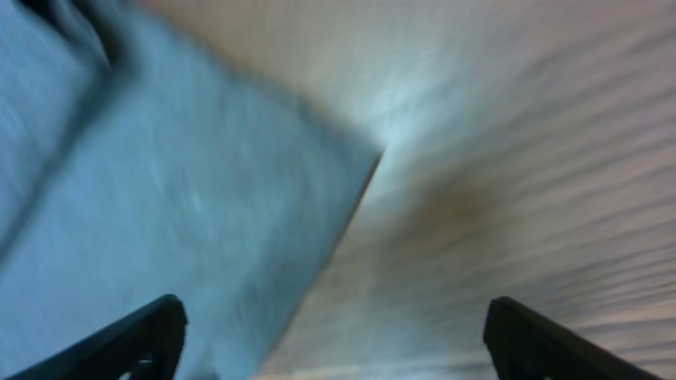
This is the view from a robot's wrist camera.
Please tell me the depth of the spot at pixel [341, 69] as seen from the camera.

About 16.9 centimeters

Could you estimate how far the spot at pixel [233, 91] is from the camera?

About 18.4 centimeters

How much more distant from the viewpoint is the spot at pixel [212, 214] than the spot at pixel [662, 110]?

About 5.3 centimeters

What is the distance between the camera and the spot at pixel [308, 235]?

About 17.9 centimeters

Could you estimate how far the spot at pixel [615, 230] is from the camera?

About 14.6 centimeters

